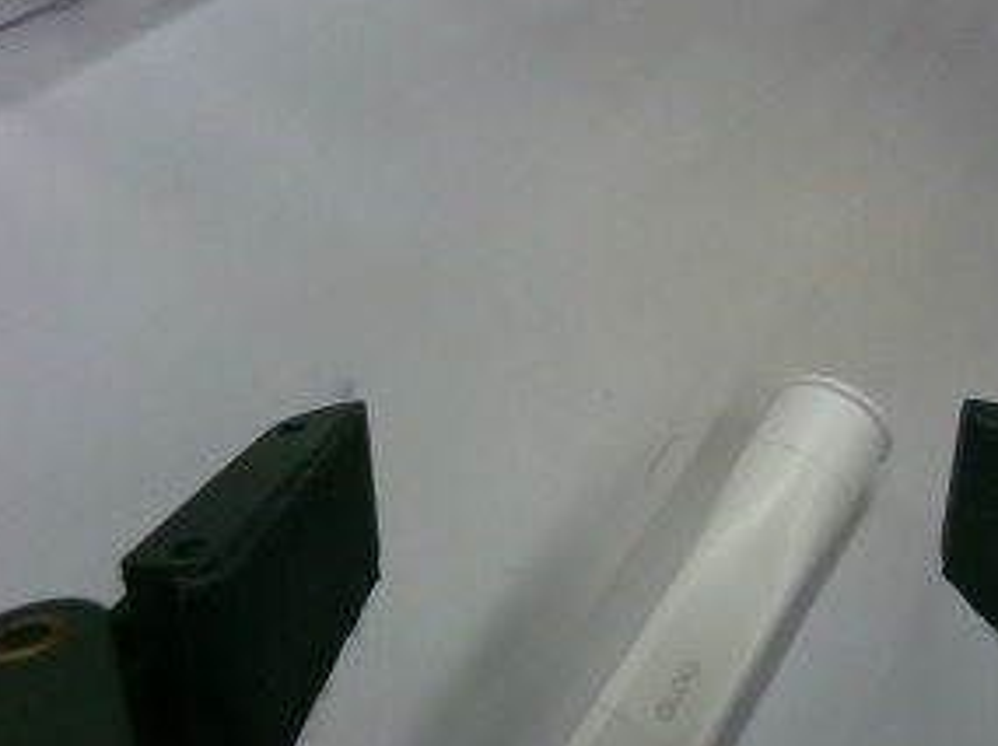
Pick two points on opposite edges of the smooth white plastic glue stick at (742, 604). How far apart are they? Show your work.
Real size: about 1.9 cm
Edges: (681, 567), (777, 625)
Size in the image = sqrt((777 - 681)^2 + (625 - 567)^2) = 112 px
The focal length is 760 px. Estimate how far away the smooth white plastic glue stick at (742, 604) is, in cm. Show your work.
Depth = focal length * real size / size in the image = 760 * 1.9 / 112 = 12.9 cm
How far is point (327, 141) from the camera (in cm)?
20.7
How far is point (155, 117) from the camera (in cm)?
20.4
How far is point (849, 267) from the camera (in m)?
0.205
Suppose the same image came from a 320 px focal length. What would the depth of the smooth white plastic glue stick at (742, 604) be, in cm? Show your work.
Depth = focal length * real size / size in the image = 320 * 1.9 / 112 = 5.4 cm
